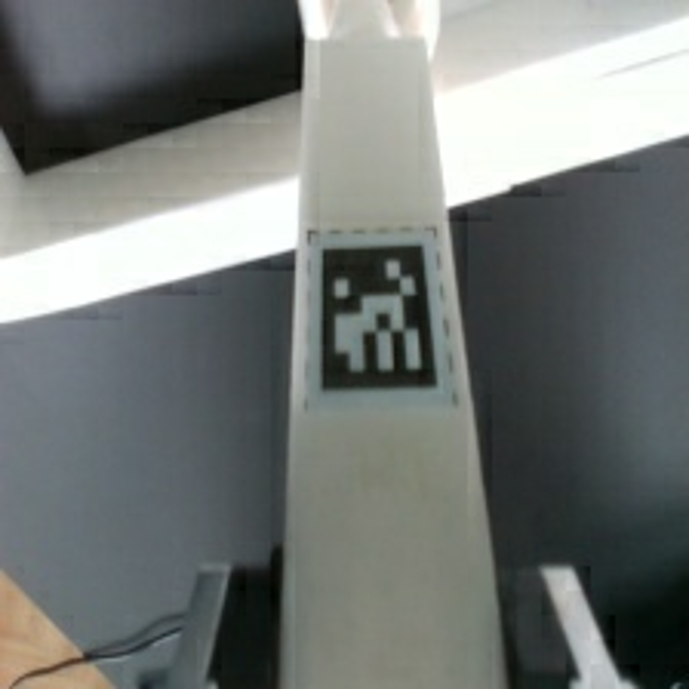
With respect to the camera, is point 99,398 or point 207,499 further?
point 207,499

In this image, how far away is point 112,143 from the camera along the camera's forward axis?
0.686ft

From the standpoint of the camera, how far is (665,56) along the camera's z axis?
0.532ft

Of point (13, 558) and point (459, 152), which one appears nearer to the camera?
point (459, 152)

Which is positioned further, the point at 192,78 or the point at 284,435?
the point at 284,435

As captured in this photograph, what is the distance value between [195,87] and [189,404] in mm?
130

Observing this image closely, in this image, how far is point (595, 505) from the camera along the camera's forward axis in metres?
0.353

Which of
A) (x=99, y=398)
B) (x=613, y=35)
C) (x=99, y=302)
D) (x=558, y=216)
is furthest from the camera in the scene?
(x=99, y=398)

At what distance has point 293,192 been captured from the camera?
0.183 meters

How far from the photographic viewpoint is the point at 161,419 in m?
0.301

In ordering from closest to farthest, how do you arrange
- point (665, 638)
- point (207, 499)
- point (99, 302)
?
point (99, 302) → point (207, 499) → point (665, 638)

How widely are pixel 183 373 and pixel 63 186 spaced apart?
0.092 metres

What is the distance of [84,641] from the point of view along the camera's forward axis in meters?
0.458

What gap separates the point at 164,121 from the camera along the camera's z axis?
0.205 metres

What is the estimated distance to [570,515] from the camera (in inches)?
14.10

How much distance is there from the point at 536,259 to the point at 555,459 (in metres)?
0.115

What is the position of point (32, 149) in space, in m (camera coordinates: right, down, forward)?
(-0.137, -0.046, 0.210)

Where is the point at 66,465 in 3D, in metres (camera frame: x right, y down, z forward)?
(-0.188, 0.047, 0.323)

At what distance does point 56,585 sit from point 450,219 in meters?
0.370

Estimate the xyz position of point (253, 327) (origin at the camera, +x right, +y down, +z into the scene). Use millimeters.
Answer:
(-52, -4, 263)

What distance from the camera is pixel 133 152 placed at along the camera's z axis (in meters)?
0.206

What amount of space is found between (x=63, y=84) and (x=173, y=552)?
0.238 metres

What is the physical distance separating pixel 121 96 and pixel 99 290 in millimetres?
46
